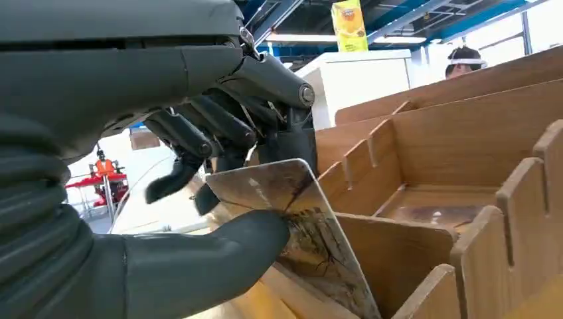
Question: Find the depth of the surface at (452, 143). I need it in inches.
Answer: 6.0 inches

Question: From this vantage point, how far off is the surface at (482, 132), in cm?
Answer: 13.8 centimeters

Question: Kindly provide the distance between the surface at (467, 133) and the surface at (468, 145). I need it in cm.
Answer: 0.6 centimeters

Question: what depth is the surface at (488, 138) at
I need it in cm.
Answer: 13.6 centimeters

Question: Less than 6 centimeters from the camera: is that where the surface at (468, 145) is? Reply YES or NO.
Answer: NO

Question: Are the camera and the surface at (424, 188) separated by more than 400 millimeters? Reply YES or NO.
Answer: NO

